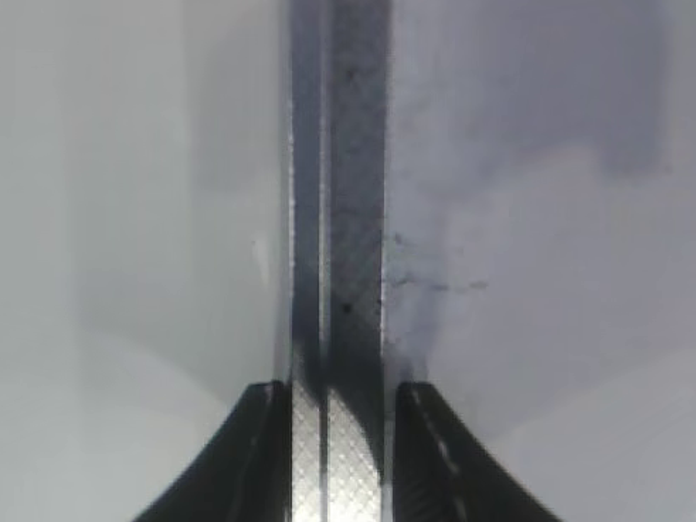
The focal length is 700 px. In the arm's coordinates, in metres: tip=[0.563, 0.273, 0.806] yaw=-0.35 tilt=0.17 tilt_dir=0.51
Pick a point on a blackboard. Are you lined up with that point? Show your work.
Blackboard: at (554, 291)
Going straight down, the gripper lands at: (338, 427)
Error right in the image ≈ 0.038 m
Error up in the image ≈ 0.024 m
Image right, in the arm's axes = (cos(yaw), sin(yaw)) = (cos(-0.35), sin(-0.35)) = (0.939, -0.343)
Image up, in the arm's axes = (-sin(yaw), cos(yaw)) = (0.343, 0.939)
Move = error right * image right + error up * image up = 0.038 * (0.939, -0.343) + 0.024 * (0.343, 0.939) = (0.044, 0.010) m
Target = tip + move = (0.563, 0.273) + (0.044, 0.010) = (0.607, 0.283) m
Distance to move = sqrt(0.044^2 + 0.010^2) = 0.045 m
Lined up (within 0.02 m)? 0.045 >= 0.02, so no
